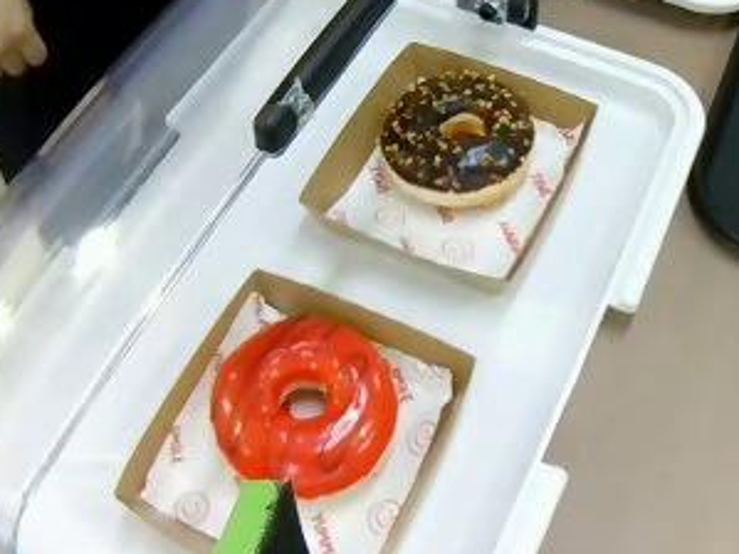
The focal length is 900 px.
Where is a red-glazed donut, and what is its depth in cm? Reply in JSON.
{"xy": [332, 451], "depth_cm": 42.1}
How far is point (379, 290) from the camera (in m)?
0.503
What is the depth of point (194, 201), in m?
0.325
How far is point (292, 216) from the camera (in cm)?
52.7
